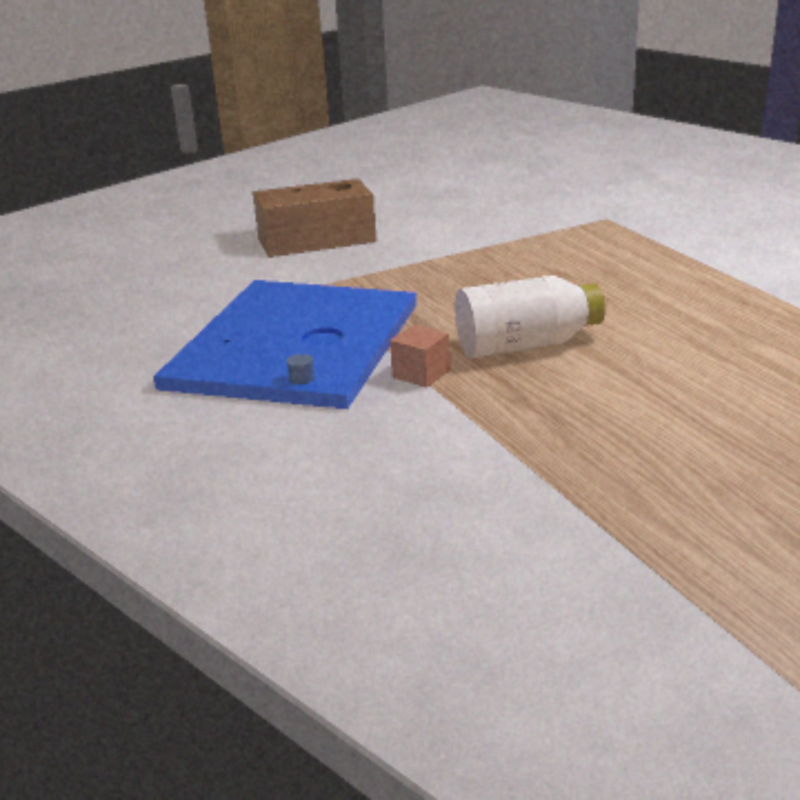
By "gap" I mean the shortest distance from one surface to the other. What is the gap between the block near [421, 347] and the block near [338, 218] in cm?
24 cm
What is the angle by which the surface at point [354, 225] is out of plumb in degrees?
0°
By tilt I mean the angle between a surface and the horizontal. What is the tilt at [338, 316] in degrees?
1°
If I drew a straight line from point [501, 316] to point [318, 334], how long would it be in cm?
14 cm
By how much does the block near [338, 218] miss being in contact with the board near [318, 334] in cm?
8 cm
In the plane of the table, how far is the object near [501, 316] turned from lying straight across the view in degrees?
15°
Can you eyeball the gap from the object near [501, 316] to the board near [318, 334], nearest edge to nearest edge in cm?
5 cm
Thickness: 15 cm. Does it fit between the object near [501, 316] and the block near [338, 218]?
yes
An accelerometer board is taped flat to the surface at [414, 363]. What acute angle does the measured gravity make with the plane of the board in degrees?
0°
